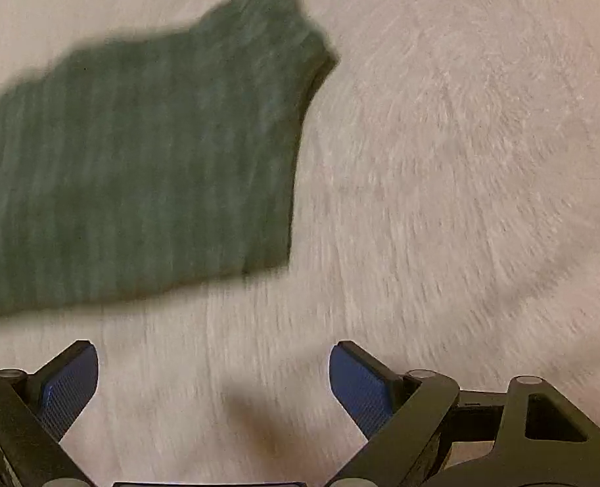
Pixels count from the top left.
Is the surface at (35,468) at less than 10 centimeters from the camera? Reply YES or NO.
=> YES
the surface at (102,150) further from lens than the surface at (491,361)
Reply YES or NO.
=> YES
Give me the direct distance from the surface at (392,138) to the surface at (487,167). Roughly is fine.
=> 5 centimeters
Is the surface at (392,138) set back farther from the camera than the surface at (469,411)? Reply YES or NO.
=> YES
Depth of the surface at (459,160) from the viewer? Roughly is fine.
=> 22 centimeters
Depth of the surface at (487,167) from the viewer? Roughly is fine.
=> 22 centimeters
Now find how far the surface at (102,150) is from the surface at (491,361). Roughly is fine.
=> 25 centimeters
